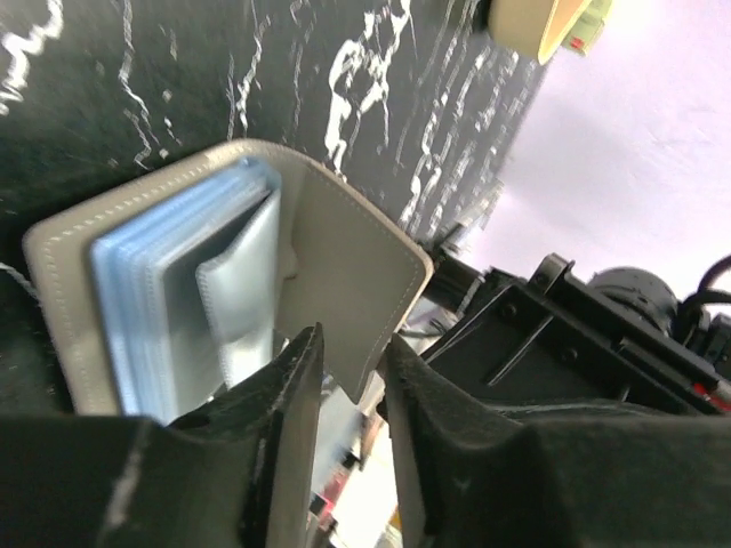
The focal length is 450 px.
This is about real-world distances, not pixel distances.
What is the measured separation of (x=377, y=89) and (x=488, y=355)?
0.455 feet

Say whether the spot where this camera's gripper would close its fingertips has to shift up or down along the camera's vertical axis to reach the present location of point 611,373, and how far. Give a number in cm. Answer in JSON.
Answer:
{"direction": "down", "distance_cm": 2.0}

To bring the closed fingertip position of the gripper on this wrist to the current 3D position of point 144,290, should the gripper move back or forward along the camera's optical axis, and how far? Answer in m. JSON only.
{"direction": "back", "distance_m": 0.024}

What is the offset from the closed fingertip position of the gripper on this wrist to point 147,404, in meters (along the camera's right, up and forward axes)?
(-0.070, -0.025, 0.003)

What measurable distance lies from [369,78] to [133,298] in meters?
0.148

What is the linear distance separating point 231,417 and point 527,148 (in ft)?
2.406

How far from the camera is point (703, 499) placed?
0.030 meters

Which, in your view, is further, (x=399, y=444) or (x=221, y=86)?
(x=221, y=86)

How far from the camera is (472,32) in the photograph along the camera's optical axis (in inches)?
11.52

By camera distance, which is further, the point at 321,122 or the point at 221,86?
the point at 321,122

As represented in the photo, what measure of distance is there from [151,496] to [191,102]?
0.391 ft

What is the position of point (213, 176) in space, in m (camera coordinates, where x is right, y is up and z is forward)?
(-0.047, 0.033, 0.145)

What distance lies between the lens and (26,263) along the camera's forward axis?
110 millimetres

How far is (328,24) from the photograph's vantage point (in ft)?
0.537

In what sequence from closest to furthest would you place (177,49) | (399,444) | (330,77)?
(399,444) → (177,49) → (330,77)

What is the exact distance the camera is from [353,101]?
20.8cm

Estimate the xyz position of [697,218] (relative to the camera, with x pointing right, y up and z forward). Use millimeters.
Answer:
(485, 83, 631)

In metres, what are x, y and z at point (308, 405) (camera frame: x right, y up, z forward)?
(-0.012, -0.032, 0.112)

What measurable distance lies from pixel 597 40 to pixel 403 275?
2.071ft

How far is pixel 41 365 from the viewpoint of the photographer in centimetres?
13.0

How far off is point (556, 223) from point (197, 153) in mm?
708

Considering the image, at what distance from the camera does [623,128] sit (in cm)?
62.8

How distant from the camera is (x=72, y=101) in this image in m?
0.100

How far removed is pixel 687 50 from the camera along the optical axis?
55.8 centimetres

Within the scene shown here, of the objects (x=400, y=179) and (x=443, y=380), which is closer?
(x=443, y=380)

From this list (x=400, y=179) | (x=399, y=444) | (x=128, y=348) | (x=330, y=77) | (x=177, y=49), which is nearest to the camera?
(x=399, y=444)

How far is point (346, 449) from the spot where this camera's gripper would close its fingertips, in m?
0.726
